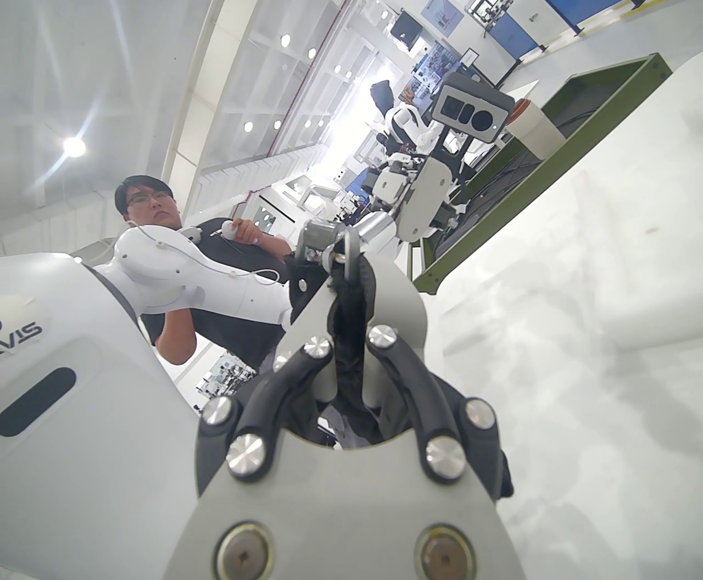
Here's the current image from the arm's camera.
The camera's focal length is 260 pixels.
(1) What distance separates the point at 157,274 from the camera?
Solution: 39 centimetres
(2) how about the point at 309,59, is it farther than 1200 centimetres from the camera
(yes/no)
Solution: No
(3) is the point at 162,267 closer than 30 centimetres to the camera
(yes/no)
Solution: No
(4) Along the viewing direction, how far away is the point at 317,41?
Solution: 544 centimetres
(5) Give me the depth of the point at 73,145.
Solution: 334 centimetres
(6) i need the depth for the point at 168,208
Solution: 98 centimetres
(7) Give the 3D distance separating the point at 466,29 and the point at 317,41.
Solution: 306 centimetres
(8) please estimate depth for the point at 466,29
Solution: 443 centimetres
